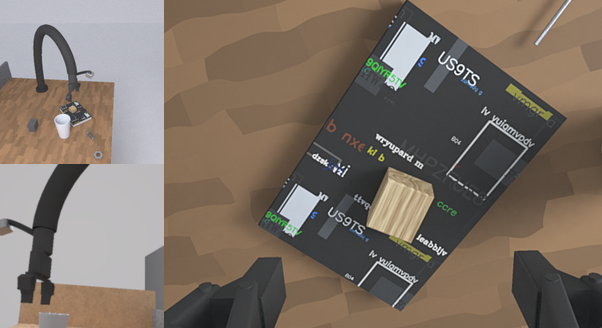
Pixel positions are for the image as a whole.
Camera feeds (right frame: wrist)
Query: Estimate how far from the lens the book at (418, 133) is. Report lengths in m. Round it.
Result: 0.28 m from the camera.
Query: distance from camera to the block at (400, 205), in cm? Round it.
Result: It's about 27 cm away.
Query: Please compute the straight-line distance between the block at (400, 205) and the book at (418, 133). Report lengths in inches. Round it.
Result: ~2 in
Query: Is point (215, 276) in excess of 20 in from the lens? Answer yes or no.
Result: No.
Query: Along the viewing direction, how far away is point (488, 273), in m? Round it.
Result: Maybe 0.33 m.
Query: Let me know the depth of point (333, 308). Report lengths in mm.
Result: Maybe 350 mm.
